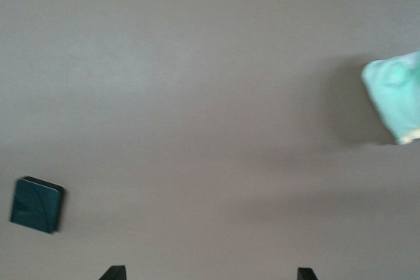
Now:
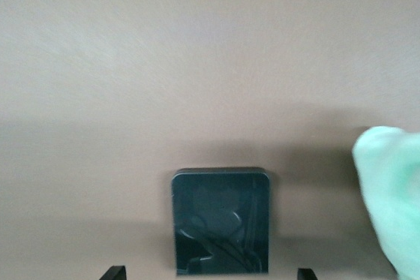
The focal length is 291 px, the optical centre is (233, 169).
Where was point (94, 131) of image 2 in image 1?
[235, 85]
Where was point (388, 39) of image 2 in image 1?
[371, 16]
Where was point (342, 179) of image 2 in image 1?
[359, 91]
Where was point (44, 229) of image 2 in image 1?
[215, 138]
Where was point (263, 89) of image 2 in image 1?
[313, 52]
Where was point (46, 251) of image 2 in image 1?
[217, 150]
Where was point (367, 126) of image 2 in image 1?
[367, 61]
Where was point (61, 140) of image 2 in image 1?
[220, 92]
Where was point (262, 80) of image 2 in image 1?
[312, 47]
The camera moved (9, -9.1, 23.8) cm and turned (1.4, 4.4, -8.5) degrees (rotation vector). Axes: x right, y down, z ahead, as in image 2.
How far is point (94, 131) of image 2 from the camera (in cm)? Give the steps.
Same point in image 1: (235, 85)
Lens distortion: small
Corrected for the turn = (235, 85) rotated by (-1.4, -4.4, 8.5) degrees = (225, 92)
Shift in x = 225 − 94 = 131 px
Pixels from centre = 225 − 233 = -8 px
Depth = (focal length × move right − pixels from centre × move ahead) / shift = (291 × 9 − (-8) × 23.8) / 131 = (2619 − (-190.4)) / 131 = 2809.4 / 131 = 21.4 cm
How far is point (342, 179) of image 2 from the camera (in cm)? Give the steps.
Same point in image 1: (359, 91)
Lens distortion: small
Corrected for the turn = (359, 91) rotated by (-1.4, -4.4, 8.5) degrees = (342, 118)
Shift in y = 118 − 179 = -61 px
Pixels from centre = 118 − 169 = -51 px
Depth = (focal length × move down − pixels from centre × move ahead) / shift = (291 × (-9.1) − (-51) × 23.8) / (-61) = (-2648.1 − (-1213.8)) / (-61) = -1434.3 / (-61) = 23.5 cm
